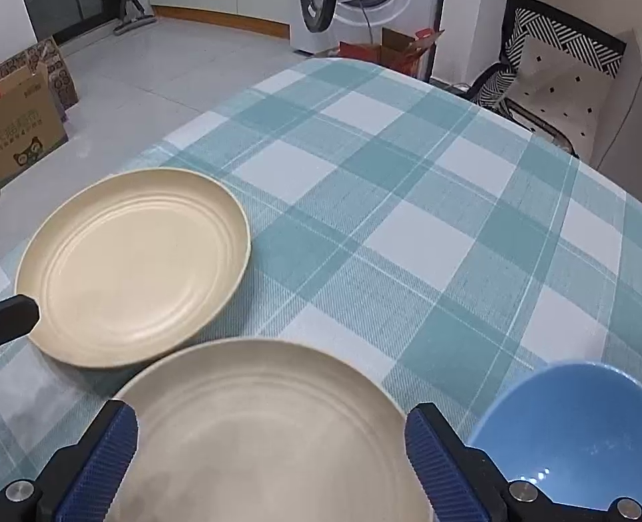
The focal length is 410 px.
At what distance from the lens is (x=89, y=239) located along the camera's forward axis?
0.318 m

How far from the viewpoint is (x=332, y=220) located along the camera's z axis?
354 mm

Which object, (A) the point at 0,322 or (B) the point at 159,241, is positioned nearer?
(A) the point at 0,322

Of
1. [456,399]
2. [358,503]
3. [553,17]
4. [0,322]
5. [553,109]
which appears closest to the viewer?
[0,322]

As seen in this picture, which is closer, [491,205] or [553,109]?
[491,205]

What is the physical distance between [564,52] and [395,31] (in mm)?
802

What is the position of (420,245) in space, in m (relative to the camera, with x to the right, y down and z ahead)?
(0.085, -0.014, 0.342)

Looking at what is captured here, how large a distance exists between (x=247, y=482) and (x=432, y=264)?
21.8 centimetres

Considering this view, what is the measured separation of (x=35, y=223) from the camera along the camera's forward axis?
963mm

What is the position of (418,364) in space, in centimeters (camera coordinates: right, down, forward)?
(6.9, 7.0, 27.3)

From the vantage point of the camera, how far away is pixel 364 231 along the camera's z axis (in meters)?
0.348

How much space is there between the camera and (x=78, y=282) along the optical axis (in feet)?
0.961

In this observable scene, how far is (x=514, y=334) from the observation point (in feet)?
0.955

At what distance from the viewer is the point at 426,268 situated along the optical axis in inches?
12.85

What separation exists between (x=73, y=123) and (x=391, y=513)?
5.307 feet

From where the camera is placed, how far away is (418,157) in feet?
1.379

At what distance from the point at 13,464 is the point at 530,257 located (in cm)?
45.3

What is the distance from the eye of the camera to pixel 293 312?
294mm

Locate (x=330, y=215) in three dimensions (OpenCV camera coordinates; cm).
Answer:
(0.9, -4.0, 35.8)

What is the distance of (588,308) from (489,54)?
148.0 cm

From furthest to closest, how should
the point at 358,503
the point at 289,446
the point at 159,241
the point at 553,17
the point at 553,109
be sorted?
the point at 553,109
the point at 553,17
the point at 159,241
the point at 289,446
the point at 358,503

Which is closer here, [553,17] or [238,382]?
[238,382]

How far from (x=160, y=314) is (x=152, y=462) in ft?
0.365
